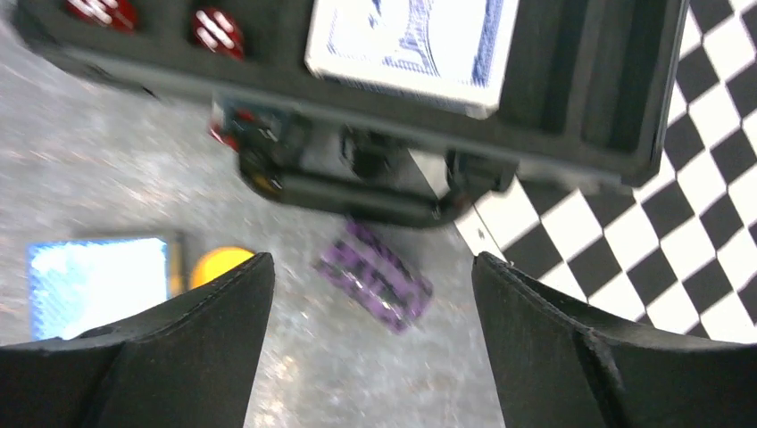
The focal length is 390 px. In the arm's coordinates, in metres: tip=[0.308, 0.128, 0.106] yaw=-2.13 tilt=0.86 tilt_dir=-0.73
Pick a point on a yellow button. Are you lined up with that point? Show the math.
Yellow button: at (224, 258)
Going straight down, the gripper lands at: (350, 238)
Error right in the image ≈ -0.074 m
Error up in the image ≈ -0.013 m
Image right, in the arm's axes = (cos(yaw), sin(yaw)) = (cos(-2.13), sin(-2.13)) = (-0.531, -0.848)
Image up, in the arm's axes = (-sin(yaw), cos(yaw)) = (0.848, -0.531)
Move = error right · image right + error up · image up = -0.074 · (-0.531, -0.848) + (-0.013) · (0.848, -0.531) = (0.028, 0.070) m
Goal = tip + move = (0.308, 0.128) + (0.028, 0.070) = (0.336, 0.198) m
Distance to move = √(0.028² + 0.070²) = 0.075 m
Lined up (within 0.02 m)? 0.075 ≥ 0.02, so no
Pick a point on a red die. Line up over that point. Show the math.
Red die: at (216, 30)
Going straight down, the gripper lands at: (350, 238)
Error right in the image ≈ -0.065 m
Error up in the image ≈ 0.101 m
Image right, in the arm's axes = (cos(yaw), sin(yaw)) = (cos(-2.13), sin(-2.13)) = (-0.531, -0.848)
Image up, in the arm's axes = (-sin(yaw), cos(yaw)) = (0.848, -0.531)
Move = error right · image right + error up · image up = -0.065 · (-0.531, -0.848) + 0.101 · (0.848, -0.531) = (0.120, 0.001) m
Goal = tip + move = (0.308, 0.128) + (0.120, 0.001) = (0.428, 0.129) m
Distance to move = √(0.120² + 0.001²) = 0.120 m
Lined up before moving (within 0.02 m)? 0.120 ≥ 0.02, so no
